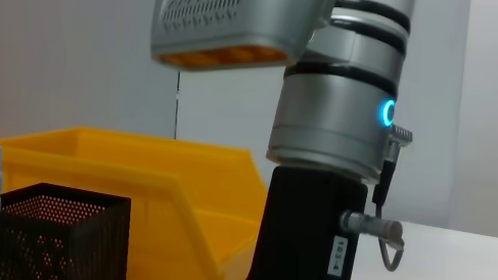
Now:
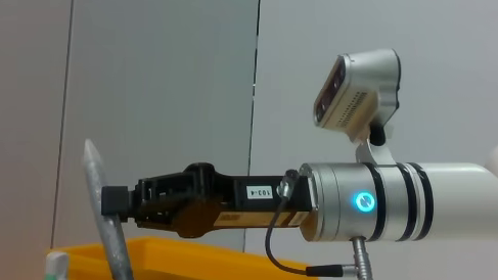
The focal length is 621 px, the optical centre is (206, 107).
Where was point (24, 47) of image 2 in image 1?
out of view
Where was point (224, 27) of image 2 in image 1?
out of view
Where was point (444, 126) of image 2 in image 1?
hidden
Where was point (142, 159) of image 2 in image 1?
[70, 48]
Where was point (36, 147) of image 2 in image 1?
out of view
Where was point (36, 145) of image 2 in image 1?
out of view
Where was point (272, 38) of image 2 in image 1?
out of view
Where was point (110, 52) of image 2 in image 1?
out of view
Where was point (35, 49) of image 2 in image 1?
out of view
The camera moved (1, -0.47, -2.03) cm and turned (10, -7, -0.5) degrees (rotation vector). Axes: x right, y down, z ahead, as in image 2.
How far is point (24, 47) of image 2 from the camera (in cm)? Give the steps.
Match in image 1: out of view, so can't triangulate
Estimated depth ~ 58.5 cm
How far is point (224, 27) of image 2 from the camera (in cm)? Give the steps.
Match in image 1: out of view, so can't triangulate
Estimated depth ~ 87.0 cm
